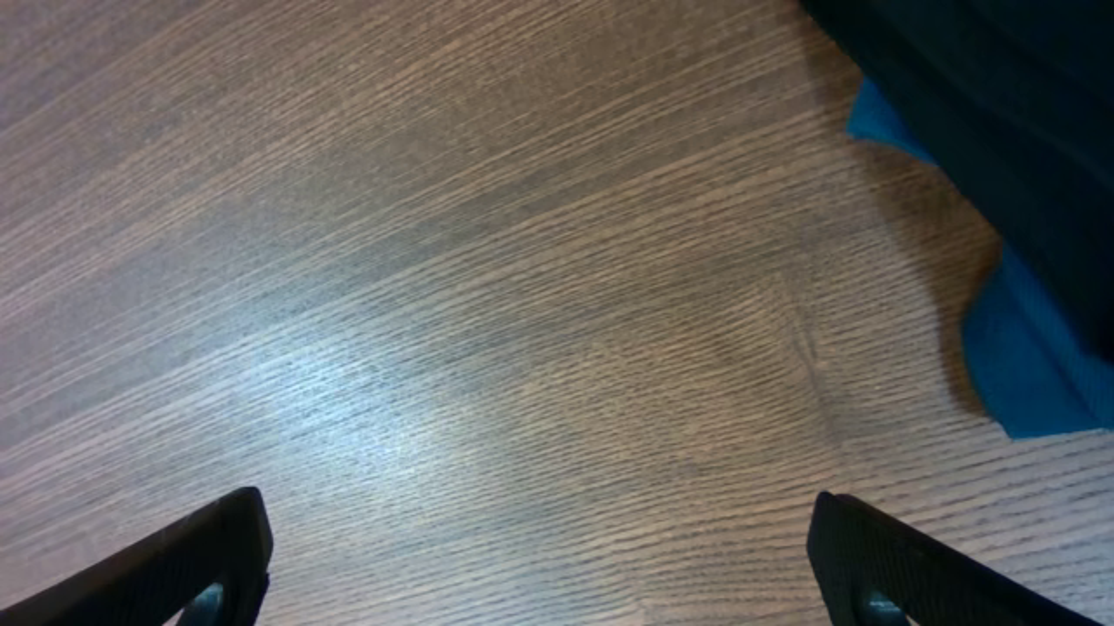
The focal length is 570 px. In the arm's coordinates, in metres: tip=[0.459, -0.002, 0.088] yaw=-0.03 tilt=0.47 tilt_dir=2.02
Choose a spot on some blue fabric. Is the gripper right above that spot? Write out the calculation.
Blue fabric: pixel (1041, 381)
Going straight down, the gripper lands at: (618, 410)
Error right in the picture ≈ 0.114 m
Error up in the picture ≈ 0.016 m
Picture right, in the arm's axes = (cos(yaw), sin(yaw)) = (cos(-0.03), sin(-0.03)) = (1.000, -0.030)
Picture up, in the arm's axes = (-sin(yaw), cos(yaw)) = (0.030, 1.000)
Move = error right × picture right + error up × picture up = 0.114 × (1.000, -0.030) + 0.016 × (0.030, 1.000) = (0.114, 0.013) m
Goal = tip + move = (0.459, -0.002) + (0.114, 0.013) = (0.573, 0.011) m
Distance to move = √(0.114² + 0.013²) = 0.115 m
Lined up (within 0.02 m)? 0.115 ≥ 0.02, so no
